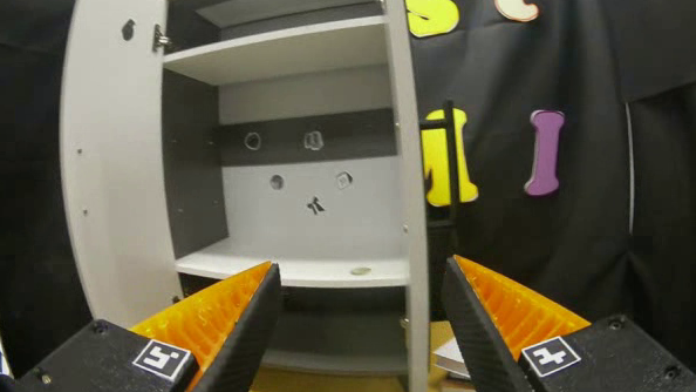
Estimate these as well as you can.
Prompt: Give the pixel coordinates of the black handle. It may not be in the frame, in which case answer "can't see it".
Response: (450, 160)

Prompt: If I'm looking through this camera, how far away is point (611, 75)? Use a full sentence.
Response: Point (611, 75) sits 91.6 cm from the camera.

